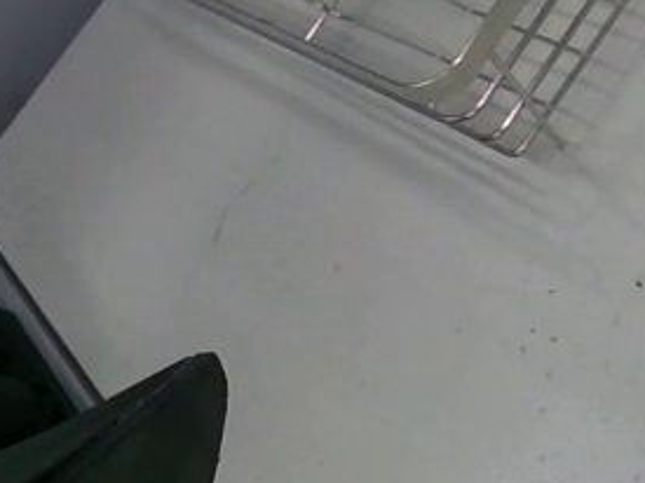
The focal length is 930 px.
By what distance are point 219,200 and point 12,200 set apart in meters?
0.205

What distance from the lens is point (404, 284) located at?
18.05 inches

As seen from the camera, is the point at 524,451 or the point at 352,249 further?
the point at 352,249

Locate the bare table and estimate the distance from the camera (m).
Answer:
(498, 364), 0.410 m

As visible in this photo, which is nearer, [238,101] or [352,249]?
[352,249]

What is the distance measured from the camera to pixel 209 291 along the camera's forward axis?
54.2 cm

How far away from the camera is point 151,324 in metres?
0.562

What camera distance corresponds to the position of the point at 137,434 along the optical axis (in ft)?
0.386

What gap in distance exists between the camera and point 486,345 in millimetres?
418

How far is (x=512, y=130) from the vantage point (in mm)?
452

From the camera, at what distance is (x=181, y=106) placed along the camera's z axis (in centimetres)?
62.3

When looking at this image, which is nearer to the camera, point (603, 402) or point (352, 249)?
point (603, 402)

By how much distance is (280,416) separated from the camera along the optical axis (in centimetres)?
47.7

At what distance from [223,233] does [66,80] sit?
0.781 ft

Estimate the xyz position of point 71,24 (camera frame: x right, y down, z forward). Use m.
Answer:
(-0.197, -0.174, 0.783)

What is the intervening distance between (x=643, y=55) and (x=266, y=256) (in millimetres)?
231

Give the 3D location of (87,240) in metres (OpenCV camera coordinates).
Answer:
(-0.148, -0.001, 0.629)

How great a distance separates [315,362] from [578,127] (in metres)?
0.176
